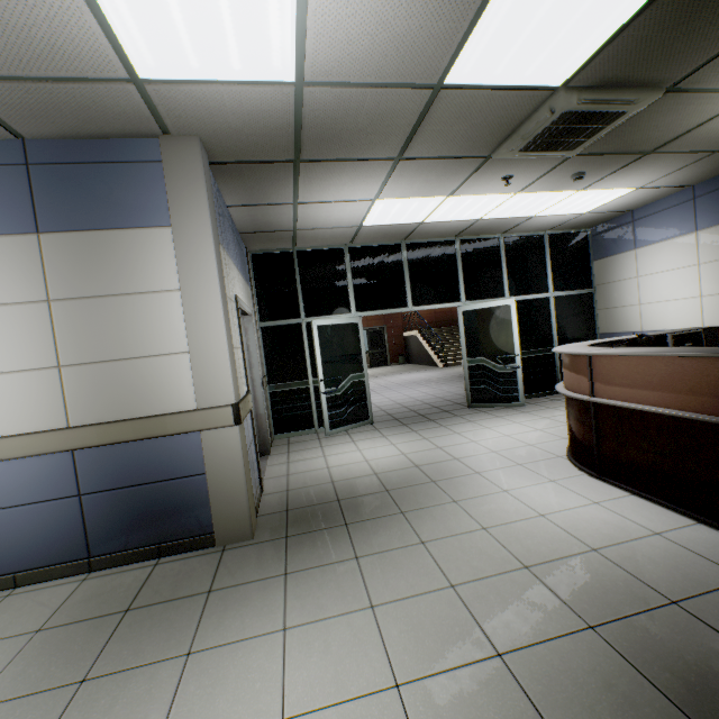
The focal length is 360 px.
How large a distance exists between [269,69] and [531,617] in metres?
3.51

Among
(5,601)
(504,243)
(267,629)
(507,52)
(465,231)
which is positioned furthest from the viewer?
(504,243)

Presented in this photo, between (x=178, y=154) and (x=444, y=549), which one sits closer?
(x=444, y=549)

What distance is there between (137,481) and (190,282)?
5.35 feet

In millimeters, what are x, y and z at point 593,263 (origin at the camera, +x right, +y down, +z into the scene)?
(4810, -1973, 7383)

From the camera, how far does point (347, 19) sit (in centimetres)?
197

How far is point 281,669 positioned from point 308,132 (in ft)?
11.8

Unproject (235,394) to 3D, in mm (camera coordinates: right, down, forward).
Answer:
(-1031, 294, 2986)

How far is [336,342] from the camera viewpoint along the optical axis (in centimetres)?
625

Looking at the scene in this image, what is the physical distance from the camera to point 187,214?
2.84 m

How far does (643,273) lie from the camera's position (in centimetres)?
640

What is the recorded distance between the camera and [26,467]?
2.70 meters

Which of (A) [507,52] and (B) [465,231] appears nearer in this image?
(A) [507,52]

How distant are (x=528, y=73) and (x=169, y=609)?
435 cm

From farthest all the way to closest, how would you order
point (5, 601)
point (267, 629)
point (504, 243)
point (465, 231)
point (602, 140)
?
1. point (504, 243)
2. point (465, 231)
3. point (602, 140)
4. point (5, 601)
5. point (267, 629)

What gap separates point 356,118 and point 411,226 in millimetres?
3127

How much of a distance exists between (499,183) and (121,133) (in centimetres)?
400

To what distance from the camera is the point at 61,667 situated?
1.91 m

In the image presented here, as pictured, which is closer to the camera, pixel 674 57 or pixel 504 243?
pixel 674 57

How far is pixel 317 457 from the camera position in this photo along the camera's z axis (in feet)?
16.4

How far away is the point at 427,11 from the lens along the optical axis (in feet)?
6.49

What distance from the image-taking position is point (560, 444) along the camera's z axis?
4.40 metres

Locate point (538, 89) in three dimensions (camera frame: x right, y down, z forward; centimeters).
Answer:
(138, -209, 278)
